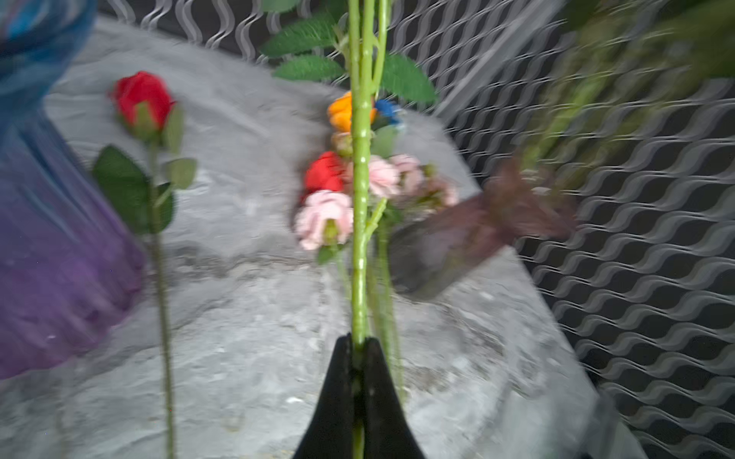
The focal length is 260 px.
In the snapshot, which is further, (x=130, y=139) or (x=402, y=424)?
(x=130, y=139)

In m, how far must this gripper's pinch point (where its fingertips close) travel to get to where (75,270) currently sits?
0.153

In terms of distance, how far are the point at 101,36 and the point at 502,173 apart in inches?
18.99

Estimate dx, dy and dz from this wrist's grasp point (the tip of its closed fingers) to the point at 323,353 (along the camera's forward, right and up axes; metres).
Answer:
(0.179, -0.040, -0.087)

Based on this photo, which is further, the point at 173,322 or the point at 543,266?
the point at 543,266

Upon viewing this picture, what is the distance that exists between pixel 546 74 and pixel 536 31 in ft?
0.349

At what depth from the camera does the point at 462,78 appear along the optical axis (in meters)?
0.728

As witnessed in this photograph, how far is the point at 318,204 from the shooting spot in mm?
306

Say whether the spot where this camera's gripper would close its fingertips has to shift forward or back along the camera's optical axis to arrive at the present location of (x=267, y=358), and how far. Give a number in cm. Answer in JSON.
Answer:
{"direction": "forward", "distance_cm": 14.9}

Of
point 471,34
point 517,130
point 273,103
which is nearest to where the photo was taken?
point 273,103

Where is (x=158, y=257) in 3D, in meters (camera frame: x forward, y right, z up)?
(0.235, -0.186, -0.037)

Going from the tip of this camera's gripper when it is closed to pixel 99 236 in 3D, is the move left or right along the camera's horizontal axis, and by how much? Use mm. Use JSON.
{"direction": "left", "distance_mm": 145}

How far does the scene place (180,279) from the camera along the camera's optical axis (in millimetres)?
237

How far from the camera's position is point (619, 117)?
0.507m

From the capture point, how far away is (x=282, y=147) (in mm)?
380

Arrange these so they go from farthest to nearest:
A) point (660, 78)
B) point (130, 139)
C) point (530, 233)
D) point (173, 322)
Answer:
point (660, 78), point (130, 139), point (530, 233), point (173, 322)

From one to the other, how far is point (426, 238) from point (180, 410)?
0.281m

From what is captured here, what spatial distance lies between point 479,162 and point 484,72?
8.90 inches

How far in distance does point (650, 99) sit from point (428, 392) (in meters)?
0.626

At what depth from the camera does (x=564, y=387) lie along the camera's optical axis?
1.544 feet

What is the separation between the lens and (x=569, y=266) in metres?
0.581

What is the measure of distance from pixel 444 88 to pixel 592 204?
44.7cm

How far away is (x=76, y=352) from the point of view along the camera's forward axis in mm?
180

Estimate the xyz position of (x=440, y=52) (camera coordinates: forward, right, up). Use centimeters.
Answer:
(62.4, 19.1, 36.9)

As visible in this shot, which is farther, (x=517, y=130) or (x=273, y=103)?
(x=517, y=130)

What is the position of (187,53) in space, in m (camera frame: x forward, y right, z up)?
(0.368, -0.249, 0.216)

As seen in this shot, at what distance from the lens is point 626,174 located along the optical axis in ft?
1.647
